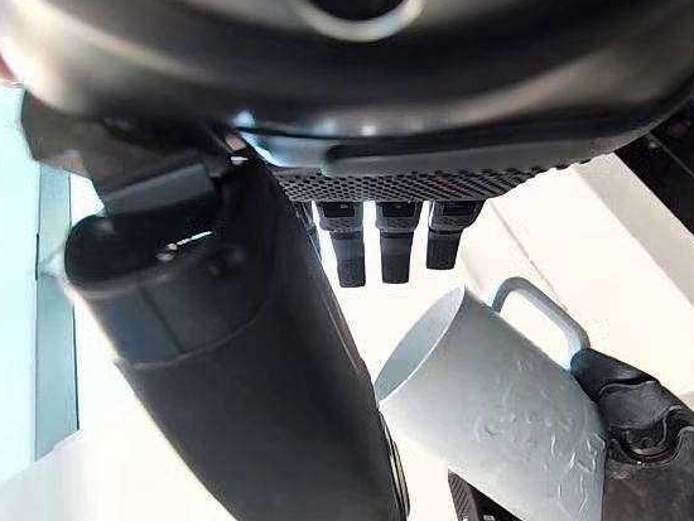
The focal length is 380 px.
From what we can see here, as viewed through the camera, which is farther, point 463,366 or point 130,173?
point 463,366

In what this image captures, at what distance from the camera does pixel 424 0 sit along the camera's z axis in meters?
0.041

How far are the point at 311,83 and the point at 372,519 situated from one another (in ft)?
0.275

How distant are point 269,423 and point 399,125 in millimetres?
51

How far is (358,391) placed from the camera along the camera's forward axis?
74 millimetres

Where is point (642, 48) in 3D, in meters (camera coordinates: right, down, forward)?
(0.037, -0.027, 0.047)

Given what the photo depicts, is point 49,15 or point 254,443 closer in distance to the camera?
point 49,15

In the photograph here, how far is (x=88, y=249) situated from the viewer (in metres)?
0.054

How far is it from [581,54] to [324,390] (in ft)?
0.202

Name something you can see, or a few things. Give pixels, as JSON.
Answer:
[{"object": "mug", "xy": [492, 418]}]

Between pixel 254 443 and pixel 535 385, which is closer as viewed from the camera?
pixel 254 443

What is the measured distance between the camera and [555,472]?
0.118 meters

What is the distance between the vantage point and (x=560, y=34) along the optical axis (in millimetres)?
44

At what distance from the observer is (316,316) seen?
0.065 m

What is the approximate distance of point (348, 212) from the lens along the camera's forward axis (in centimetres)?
13.3

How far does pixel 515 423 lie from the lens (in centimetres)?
11.8

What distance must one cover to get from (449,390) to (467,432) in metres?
0.016

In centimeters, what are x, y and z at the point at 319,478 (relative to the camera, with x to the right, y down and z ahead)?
(-0.5, 4.1, 7.1)
